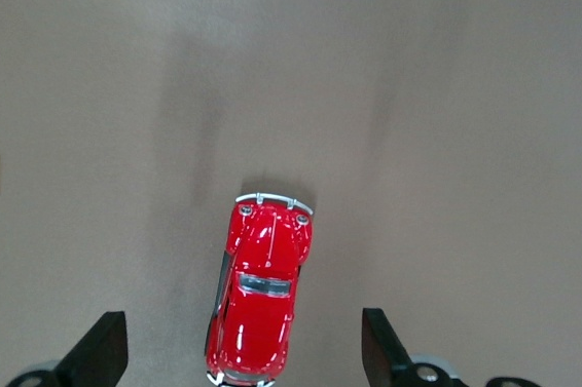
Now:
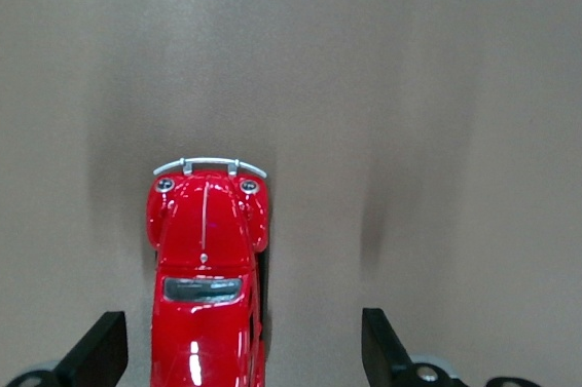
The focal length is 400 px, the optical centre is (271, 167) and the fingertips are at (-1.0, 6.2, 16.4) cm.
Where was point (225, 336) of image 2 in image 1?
[275, 319]
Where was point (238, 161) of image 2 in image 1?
[295, 201]
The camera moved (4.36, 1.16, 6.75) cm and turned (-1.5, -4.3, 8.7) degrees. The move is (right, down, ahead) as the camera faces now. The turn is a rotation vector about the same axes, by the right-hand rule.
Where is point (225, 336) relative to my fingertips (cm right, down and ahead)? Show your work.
In image 1: (275, 319)
Lens distortion: small
With the camera's turn undone = (275, 319) rotated by (1.5, 4.3, -8.7) degrees = (327, 303)
Parallax in x = 327 − 225 = 102 px
Pixels from centre = 327 − 271 = 56 px
Depth = (focal length × move right − pixels from centre × move ahead) ÷ parallax = (400 × 4.36 − 56 × 6.75) ÷ 102 = (1744 − 378) ÷ 102 = 1366 ÷ 102 = 13.4 cm
Right of the camera = (x − centre x) × depth ÷ focal length = (225 − 271) × 13.4 ÷ 400 = -1.5 cm
Down from the camera = (y − centre y) × depth ÷ focal length = (336 − 167) × 13.4 ÷ 400 = 5.7 cm
Offset = (right, down, depth) − fingertips = (-1.5, 5.7, 13.4) − (-1.0, 6.2, 16.4) = (-0.5, -0.5, -3.0) cm
Between the fingers? maybe
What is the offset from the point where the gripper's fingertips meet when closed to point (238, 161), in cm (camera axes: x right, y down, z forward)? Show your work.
In image 1: (295, 201)
Lens distortion: small
With the camera's turn undone = (295, 201) rotated by (1.5, 4.3, -8.7) degrees = (329, 184)
Parallax in x = 329 − 238 = 91 px
Pixels from centre = 329 − 271 = 58 px
Depth = (focal length × move right − pixels from centre × move ahead) ÷ parallax = (400 × 4.36 − 58 × 6.75) ÷ 91 = (1744 − 391.5) ÷ 91 = 1352.5 ÷ 91 = 14.9 cm
Right of the camera = (x − centre x) × depth ÷ focal length = (238 − 271) × 14.9 ÷ 400 = -1.2 cm
Down from the camera = (y − centre y) × depth ÷ focal length = (161 − 167) × 14.9 ÷ 400 = -0.2 cm
Offset = (right, down, depth) − fingertips = (-1.2, -0.2, 14.9) − (-1.0, 6.2, 16.4) = (-0.2, -6.4, -1.5) cm
Between the fingers? no
